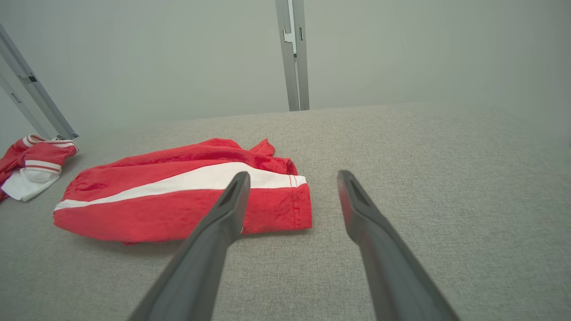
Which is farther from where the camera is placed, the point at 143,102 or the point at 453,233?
the point at 143,102

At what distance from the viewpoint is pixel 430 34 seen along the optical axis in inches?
24.89

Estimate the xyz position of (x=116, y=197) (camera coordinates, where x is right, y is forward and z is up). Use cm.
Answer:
(-19.0, 24.3, -4.3)

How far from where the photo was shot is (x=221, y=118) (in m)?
0.508

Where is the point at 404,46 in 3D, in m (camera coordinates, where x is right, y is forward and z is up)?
(0.363, 0.658, 0.346)

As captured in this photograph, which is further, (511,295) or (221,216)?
(511,295)

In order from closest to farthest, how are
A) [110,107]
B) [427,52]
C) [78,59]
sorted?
[427,52] → [78,59] → [110,107]

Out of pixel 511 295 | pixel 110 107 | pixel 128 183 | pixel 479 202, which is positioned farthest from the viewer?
pixel 110 107

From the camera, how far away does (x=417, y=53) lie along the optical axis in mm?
665

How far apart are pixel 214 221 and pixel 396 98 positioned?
82.0 cm

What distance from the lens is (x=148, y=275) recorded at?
0.218 metres

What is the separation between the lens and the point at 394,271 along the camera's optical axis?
0.062 meters

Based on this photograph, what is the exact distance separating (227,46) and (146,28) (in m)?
0.264

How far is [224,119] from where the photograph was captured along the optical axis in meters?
0.507

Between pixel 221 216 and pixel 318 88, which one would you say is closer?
pixel 221 216

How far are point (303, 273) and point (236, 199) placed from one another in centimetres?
14.8

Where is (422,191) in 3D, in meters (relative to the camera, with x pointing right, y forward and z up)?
(0.161, 0.255, -0.037)

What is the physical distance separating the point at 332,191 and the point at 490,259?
15.8 cm

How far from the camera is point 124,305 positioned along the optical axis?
20.0cm

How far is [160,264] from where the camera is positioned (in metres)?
0.224

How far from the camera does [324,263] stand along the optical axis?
205mm

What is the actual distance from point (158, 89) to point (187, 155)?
68.8 cm

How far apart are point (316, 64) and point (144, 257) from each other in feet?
2.246
